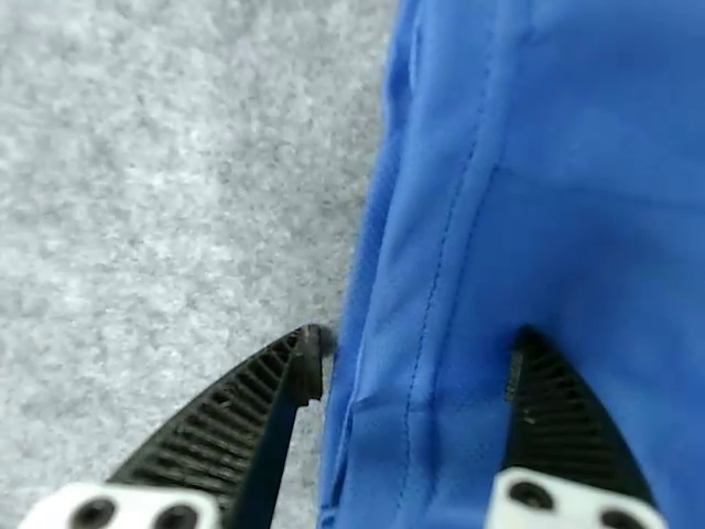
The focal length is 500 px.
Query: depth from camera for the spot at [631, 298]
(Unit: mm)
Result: 114 millimetres
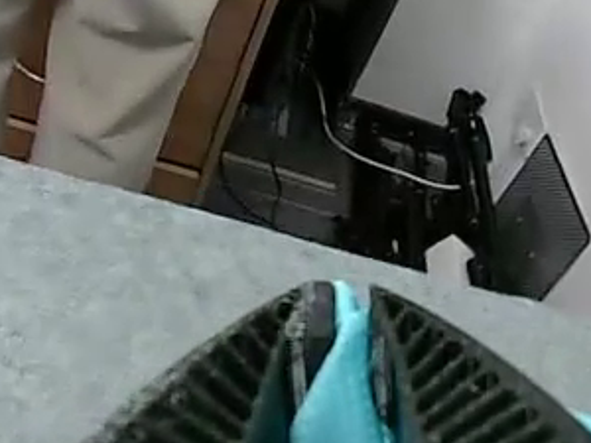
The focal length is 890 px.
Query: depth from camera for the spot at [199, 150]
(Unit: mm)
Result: 1281 millimetres
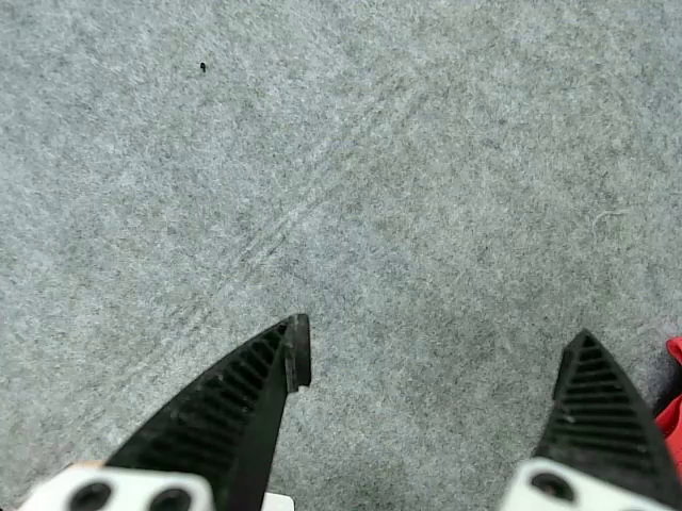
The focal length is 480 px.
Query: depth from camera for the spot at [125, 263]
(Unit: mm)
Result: 272 millimetres
